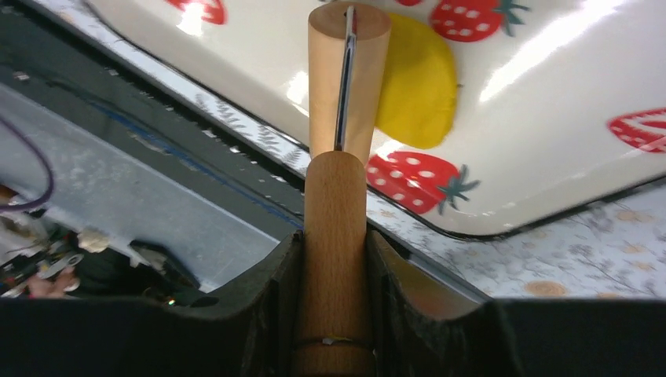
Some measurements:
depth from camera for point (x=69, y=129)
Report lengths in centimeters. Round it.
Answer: ~36 cm
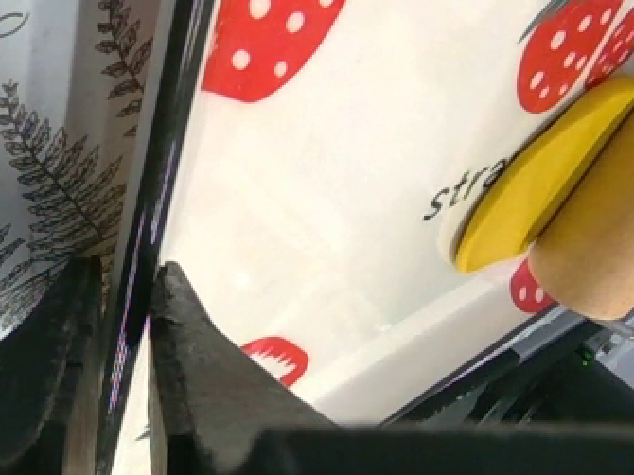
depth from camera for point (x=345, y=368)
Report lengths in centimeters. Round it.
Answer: ~29 cm
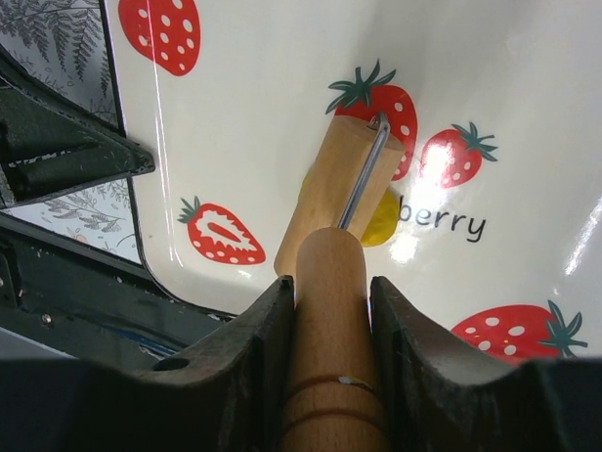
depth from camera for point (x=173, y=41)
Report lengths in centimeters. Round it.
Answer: ~25 cm
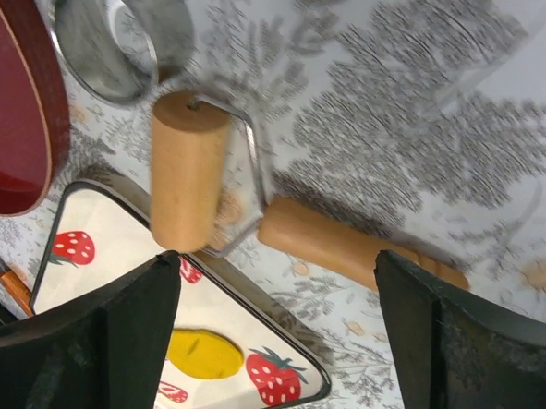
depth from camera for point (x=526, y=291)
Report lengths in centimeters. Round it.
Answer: ~21 cm
